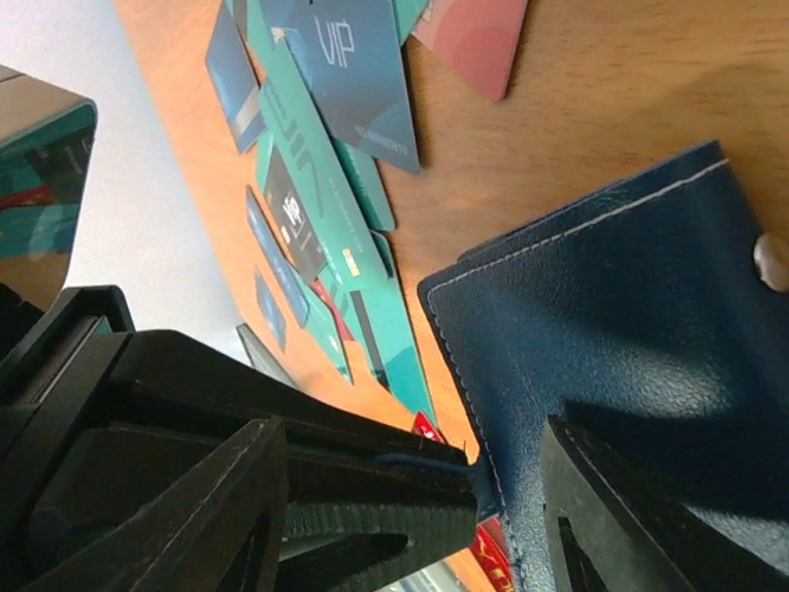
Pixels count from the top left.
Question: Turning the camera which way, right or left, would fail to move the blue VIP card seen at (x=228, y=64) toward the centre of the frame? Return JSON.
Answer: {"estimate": "right"}

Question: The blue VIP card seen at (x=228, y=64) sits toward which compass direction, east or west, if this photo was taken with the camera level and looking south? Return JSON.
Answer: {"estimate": "east"}

